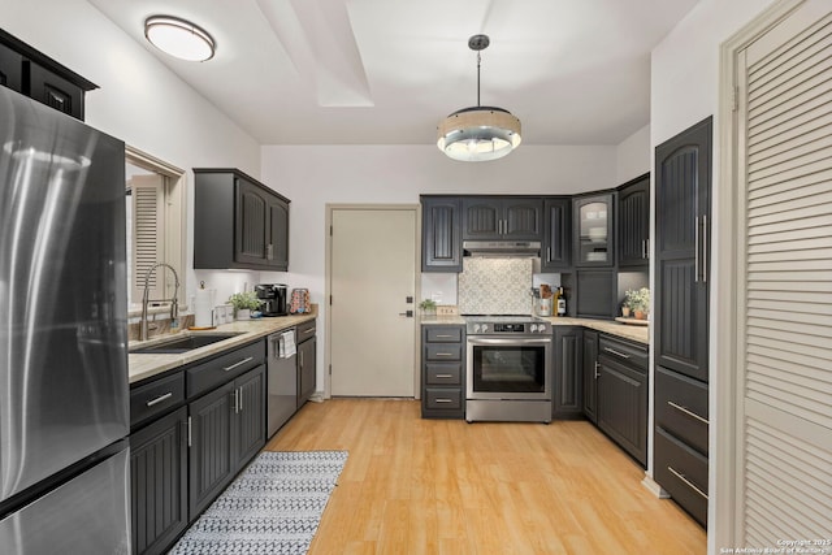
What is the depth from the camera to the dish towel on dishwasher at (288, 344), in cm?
314.1
